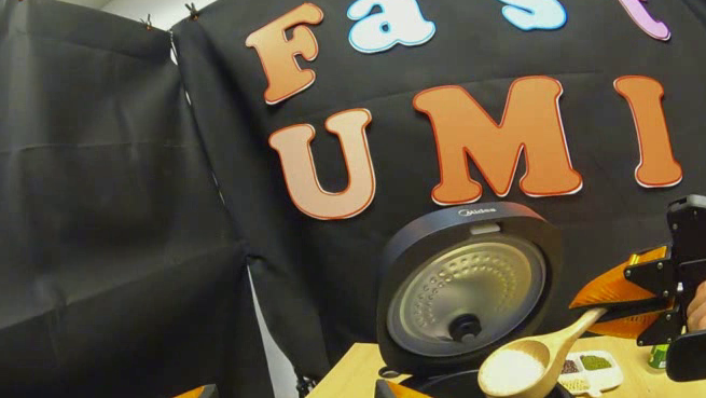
Tell me: the point at (114, 246) or the point at (161, 127), which is nearer the camera?
[A] the point at (161, 127)
[B] the point at (114, 246)
B
Depth reading at the point at (361, 384)?
[A] 126.8cm
[B] 62.2cm
B
Please report the distance between the lens and the point at (407, 395).
[A] 5.5cm
[B] 12.0cm
B
how far apart the point at (565, 327) and the point at (361, 384)
[A] 25.9cm
[B] 53.1cm
[C] 109.1cm
[D] 12.6cm
B
Could you estimate how far the point at (565, 327) is from the camera?
[A] 122.6cm
[B] 218.6cm
[C] 68.7cm
[D] 38.5cm
C
dist the point at (161, 127) to the point at (407, 395)?
[A] 45.5cm
[B] 100.0cm
B
